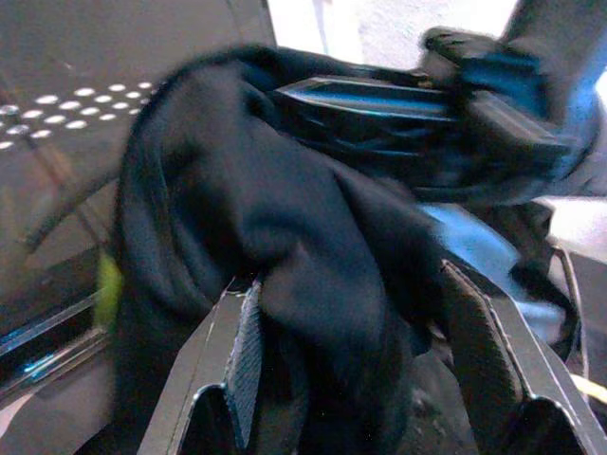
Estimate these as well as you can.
| camera distance the surface at (38,86) minus the surface at (211,246) (m) | 0.18 |
| the dark garment seen at (285,256) z distance from camera (m) | 0.09 |
